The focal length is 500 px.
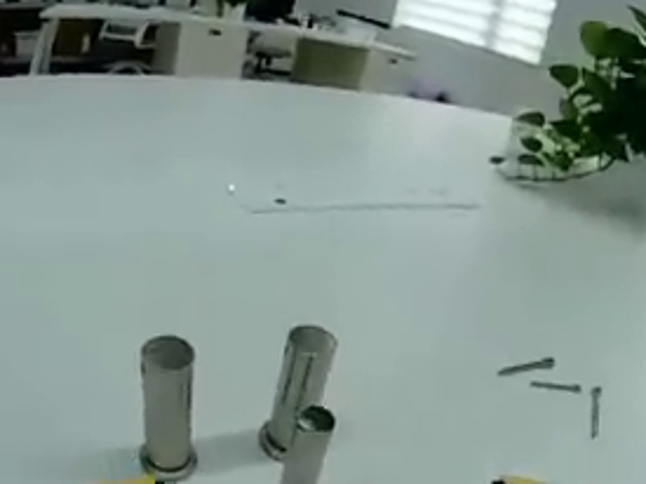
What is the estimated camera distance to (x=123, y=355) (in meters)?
0.247

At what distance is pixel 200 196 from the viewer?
17.52 inches

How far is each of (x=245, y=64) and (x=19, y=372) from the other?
4.498m

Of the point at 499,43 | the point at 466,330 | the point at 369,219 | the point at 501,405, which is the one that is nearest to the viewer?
the point at 501,405

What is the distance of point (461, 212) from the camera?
1.820 ft

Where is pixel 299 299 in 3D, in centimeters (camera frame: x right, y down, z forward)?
(-1.6, 3.8, 33.1)

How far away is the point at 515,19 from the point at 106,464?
353.2cm

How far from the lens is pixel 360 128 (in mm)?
809

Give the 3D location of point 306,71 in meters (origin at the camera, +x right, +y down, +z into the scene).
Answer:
(-0.129, -1.370, 3.846)

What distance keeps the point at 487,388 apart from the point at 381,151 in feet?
1.542

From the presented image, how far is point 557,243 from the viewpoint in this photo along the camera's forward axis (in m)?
0.544

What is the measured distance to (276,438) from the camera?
0.212 m

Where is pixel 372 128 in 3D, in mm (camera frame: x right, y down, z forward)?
(83, -193, 828)

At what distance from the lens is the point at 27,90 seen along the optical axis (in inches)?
26.95

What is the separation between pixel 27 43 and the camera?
12.802 ft

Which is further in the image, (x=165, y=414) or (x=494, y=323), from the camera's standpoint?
(x=494, y=323)

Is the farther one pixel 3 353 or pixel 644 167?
pixel 644 167

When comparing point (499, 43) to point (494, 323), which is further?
point (499, 43)

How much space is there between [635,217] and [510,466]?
73.2 centimetres

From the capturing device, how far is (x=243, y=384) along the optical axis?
0.822 ft

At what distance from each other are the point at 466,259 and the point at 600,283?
166mm

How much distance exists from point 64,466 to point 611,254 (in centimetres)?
61.5

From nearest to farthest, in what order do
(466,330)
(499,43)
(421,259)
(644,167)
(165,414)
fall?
(165,414) < (466,330) < (421,259) < (644,167) < (499,43)
